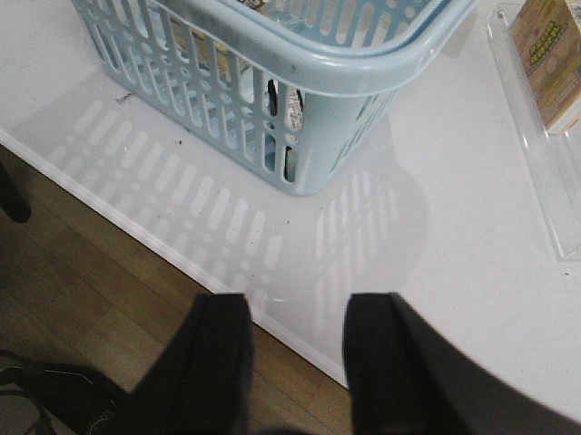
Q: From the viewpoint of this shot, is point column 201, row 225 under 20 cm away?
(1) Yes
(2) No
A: 2
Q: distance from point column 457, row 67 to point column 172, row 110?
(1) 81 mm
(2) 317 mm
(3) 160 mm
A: 2
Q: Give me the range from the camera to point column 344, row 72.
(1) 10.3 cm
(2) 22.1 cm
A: 2
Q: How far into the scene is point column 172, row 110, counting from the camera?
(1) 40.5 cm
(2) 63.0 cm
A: 1
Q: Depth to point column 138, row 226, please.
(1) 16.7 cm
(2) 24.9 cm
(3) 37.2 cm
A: 3
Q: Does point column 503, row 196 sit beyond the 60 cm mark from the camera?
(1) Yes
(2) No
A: 2
